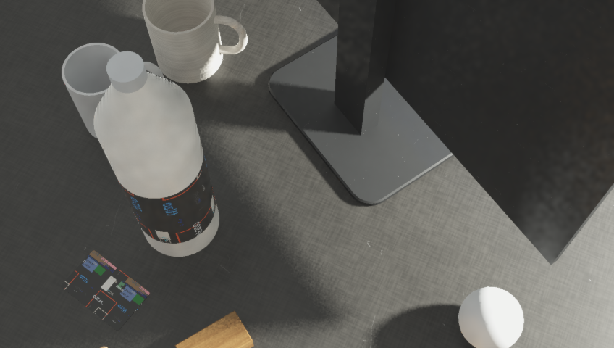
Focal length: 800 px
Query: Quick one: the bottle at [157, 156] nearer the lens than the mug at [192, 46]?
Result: Yes.
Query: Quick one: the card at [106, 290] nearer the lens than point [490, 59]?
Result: No.
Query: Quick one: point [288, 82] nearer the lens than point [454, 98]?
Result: No.
